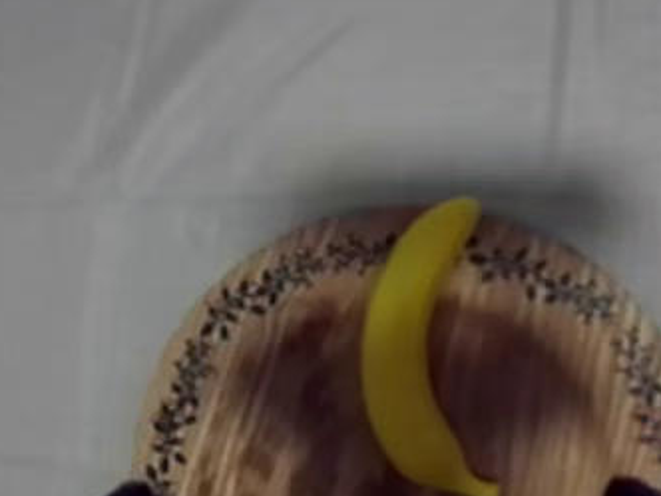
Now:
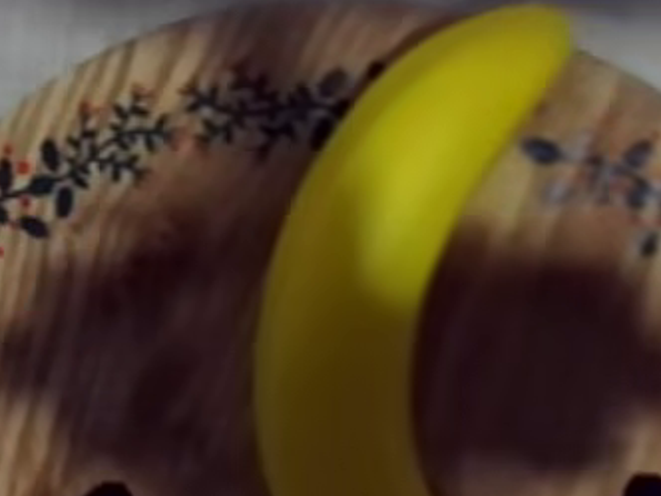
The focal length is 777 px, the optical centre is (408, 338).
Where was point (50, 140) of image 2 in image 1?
[266, 270]
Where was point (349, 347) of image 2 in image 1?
[396, 332]
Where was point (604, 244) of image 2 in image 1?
[511, 297]
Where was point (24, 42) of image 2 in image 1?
[248, 229]
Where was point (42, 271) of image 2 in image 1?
[261, 331]
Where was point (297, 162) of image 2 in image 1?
[376, 274]
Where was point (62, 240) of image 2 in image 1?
[271, 315]
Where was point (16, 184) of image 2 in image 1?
[250, 290]
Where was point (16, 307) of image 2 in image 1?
[247, 349]
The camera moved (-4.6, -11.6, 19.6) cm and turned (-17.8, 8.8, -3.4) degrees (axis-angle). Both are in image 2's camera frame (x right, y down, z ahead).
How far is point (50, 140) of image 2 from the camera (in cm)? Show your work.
In image 1: (266, 270)
Lens distortion: too large to triangulate
Depth by eye ≈ 16.2 cm
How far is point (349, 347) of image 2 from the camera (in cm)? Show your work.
In image 1: (396, 332)
Lens distortion: small
Corrected for the turn = (396, 332) rotated by (17.8, -8.8, 3.4) degrees = (279, 75)
Shift in y = 75 - 347 = -272 px
Pixels from centre = 75 - 338 = -263 px
Depth = (focal length × move down - pixels from centre × move ahead) / shift = (777 × (-11.6) - (-263) × 19.6) / (-272) = (-9013.2 - (-5154.8)) / (-272) = -3858.4 / (-272) = 14.2 cm
